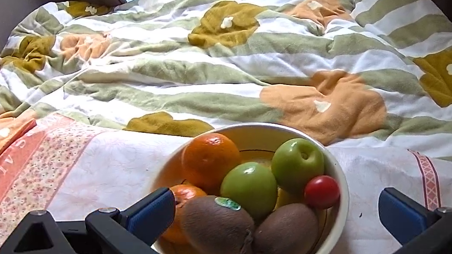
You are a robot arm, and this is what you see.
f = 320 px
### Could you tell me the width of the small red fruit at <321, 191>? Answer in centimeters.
About 3.3 centimeters across.

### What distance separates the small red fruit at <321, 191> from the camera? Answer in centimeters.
That's 27.7 centimeters.

